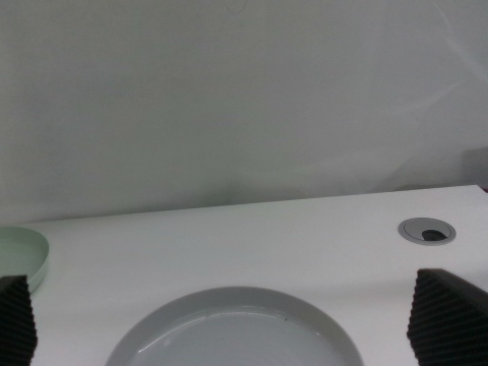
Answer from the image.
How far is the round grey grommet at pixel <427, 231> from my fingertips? 44.8 cm
